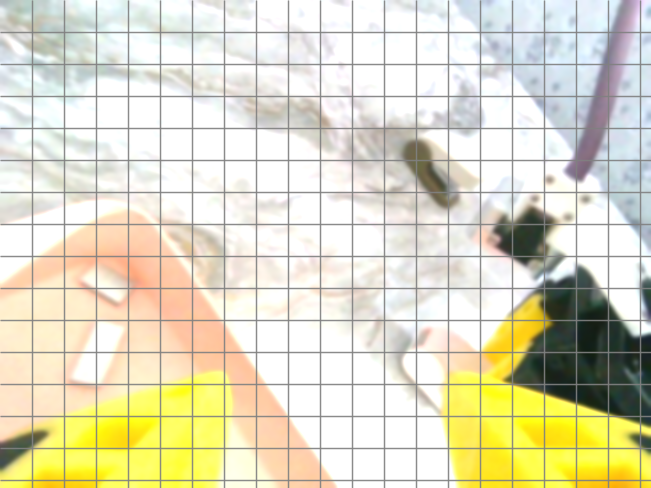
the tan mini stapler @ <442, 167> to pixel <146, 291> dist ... 24.2 cm.
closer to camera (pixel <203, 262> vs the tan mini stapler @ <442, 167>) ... Pixel <203, 262>.
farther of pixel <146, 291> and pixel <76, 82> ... Pixel <76, 82>.
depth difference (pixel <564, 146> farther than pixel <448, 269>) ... 22.8 cm.
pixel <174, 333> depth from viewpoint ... 18.9 cm.
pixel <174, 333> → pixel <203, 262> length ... 4.2 cm.
